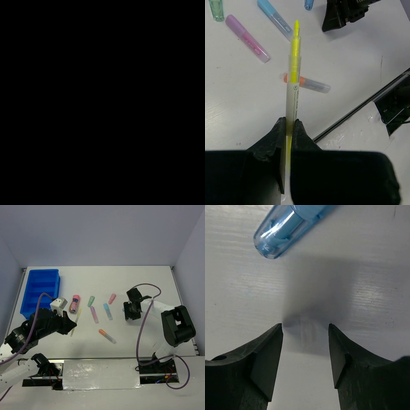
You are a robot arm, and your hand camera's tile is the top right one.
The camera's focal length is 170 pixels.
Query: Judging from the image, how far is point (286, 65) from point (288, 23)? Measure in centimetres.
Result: 10.9 centimetres
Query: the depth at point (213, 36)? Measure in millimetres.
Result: 332 millimetres
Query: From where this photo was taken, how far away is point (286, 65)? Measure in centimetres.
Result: 39.4 centimetres
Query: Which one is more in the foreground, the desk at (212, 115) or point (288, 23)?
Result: the desk at (212, 115)
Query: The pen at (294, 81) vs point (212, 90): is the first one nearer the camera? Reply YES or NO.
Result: YES
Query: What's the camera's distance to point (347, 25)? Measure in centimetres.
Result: 49.6 centimetres
